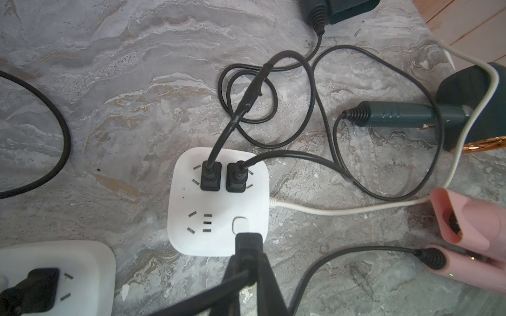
Operator: The black plug located at [236, 173] — how wide is it in reality? Give it in centimetres.
Robot: 1.9 cm.
Operator: Find the depth of the black plug located at [236, 173]. Give it in centimetres.
Robot: 15.7 cm.
Operator: Camera-to-white square power strip located at [206, 217] range? Give it in centimetres.
Robot: 16.5 cm.
